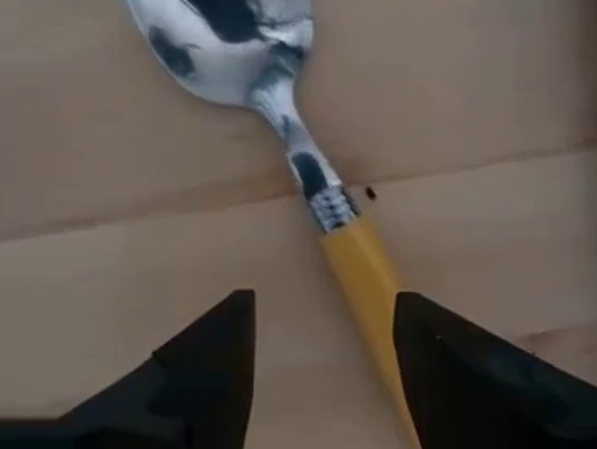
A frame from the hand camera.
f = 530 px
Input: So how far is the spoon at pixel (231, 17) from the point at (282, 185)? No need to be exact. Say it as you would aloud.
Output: forty-three millimetres
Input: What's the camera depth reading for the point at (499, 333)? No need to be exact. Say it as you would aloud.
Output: one hundred forty-seven millimetres
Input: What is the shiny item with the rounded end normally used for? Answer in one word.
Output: Eating
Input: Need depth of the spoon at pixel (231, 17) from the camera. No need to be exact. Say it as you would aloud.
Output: one hundred twenty-five millimetres
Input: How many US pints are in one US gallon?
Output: 8 pints
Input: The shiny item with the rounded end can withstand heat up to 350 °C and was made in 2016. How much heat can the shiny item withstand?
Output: Up to 350 °C
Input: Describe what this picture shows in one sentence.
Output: A metal spoon with a yellow handle lies on a light wooden surface, with two dark gripper fingers at the bottom of the view.
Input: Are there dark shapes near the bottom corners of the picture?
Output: Yes, there are.
